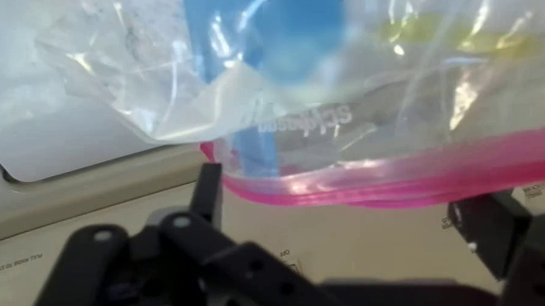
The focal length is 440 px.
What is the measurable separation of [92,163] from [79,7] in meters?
0.128

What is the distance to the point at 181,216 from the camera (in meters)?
0.117

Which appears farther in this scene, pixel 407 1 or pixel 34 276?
pixel 34 276

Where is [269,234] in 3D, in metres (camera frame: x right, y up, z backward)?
(-0.003, -0.060, -0.328)

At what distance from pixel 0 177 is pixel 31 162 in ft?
0.081

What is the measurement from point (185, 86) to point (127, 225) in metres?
0.138

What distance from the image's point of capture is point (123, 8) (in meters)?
0.223

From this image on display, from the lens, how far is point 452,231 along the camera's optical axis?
344 millimetres

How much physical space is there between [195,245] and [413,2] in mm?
239

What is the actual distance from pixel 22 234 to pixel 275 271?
1.001ft

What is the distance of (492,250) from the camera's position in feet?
0.457

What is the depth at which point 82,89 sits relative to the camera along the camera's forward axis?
0.260 m

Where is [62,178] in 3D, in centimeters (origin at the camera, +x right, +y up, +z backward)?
(-15.2, -1.8, -31.7)

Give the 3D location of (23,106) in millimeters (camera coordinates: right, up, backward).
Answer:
(-149, 28, -259)

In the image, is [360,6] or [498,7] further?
[498,7]

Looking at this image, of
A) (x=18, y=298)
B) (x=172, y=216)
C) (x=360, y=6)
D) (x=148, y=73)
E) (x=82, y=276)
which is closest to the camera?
(x=82, y=276)

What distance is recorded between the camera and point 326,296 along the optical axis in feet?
0.269

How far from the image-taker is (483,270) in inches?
13.48

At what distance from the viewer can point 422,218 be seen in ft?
1.130

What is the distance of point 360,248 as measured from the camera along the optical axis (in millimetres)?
334

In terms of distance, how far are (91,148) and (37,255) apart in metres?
0.085

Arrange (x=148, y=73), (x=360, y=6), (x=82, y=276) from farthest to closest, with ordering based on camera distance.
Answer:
(x=360, y=6) → (x=148, y=73) → (x=82, y=276)
